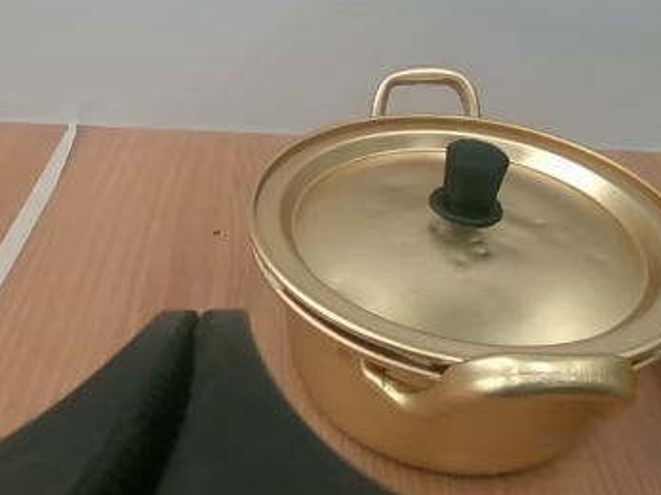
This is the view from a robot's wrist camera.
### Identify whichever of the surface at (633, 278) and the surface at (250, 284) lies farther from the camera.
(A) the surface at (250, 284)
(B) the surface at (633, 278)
A

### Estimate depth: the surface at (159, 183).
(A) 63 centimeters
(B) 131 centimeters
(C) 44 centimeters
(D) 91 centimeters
C

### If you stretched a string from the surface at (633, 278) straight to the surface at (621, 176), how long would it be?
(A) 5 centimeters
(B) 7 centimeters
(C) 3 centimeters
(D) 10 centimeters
B

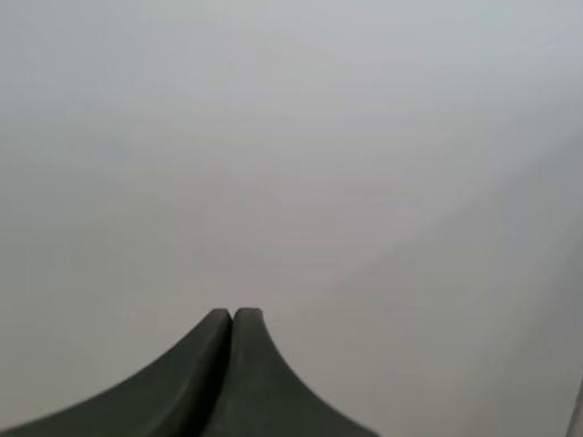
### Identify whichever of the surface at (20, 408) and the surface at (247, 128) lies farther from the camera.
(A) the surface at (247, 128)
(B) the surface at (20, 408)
B

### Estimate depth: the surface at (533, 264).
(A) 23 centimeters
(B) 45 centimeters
B

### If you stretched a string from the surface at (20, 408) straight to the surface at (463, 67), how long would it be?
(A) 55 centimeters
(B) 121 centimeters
A

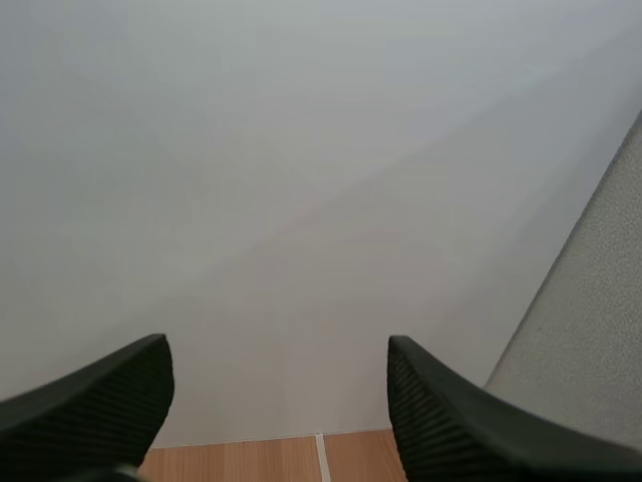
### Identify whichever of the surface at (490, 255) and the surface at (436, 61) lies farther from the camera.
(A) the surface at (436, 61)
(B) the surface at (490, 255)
B

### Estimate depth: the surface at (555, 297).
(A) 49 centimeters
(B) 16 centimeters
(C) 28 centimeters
A

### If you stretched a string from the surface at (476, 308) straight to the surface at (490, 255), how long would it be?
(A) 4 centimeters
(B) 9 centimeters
B

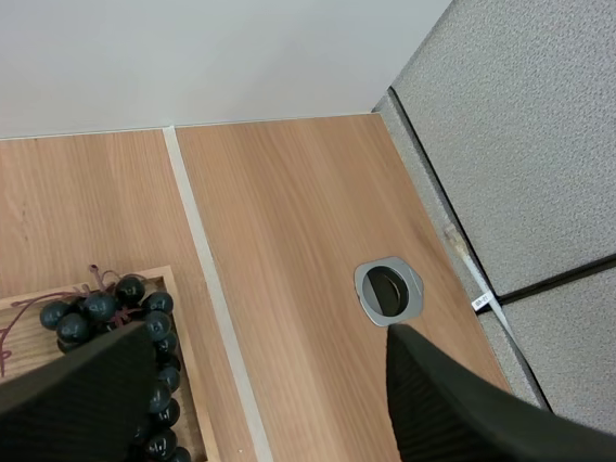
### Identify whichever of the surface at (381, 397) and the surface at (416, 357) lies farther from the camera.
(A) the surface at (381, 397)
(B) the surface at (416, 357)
A

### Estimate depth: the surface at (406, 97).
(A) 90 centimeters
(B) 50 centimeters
B

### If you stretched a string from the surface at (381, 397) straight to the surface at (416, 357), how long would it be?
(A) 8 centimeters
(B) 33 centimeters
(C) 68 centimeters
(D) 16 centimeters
B

